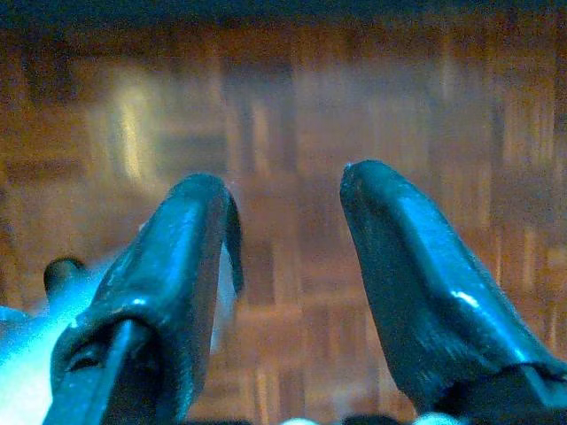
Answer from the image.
Query: Which is farther away in this picture, the spot at [392, 220] or the spot at [260, 269]? Tell me briefly.
Result: The spot at [260, 269].
Query: Which is nearer to the camera, would you say: the spot at [342, 377] or the spot at [166, 95]? Answer in a sentence.
Result: The spot at [166, 95] is the nearer one.
Query: Estimate how far from the lens the spot at [225, 379] is. Tell me briefly.
Result: About 71.1 cm from the camera.
Query: In this picture, how far from the camera is the spot at [502, 167]? Answer in a sentence.
Result: That's 71.2 cm.
